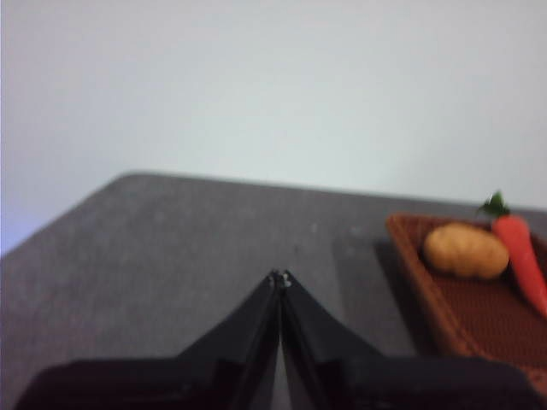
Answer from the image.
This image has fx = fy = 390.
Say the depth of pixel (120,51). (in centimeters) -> 70.6
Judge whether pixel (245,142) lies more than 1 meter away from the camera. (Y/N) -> N
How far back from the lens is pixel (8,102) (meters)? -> 0.734
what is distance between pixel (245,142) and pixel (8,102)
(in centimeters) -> 45.1
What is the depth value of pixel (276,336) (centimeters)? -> 11.7
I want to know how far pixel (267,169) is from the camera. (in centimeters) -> 78.6
